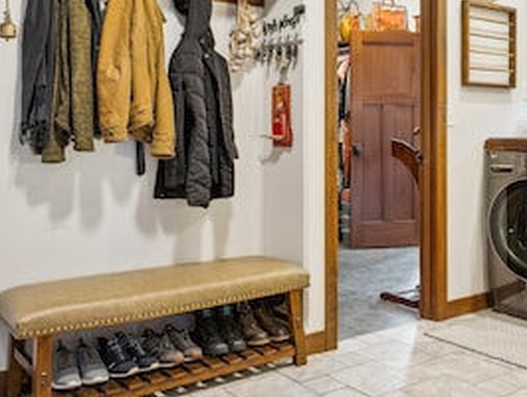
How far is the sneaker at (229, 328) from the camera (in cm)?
289.5
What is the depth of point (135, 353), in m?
2.630
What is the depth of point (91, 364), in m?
2.488
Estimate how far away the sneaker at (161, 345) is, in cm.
272.1
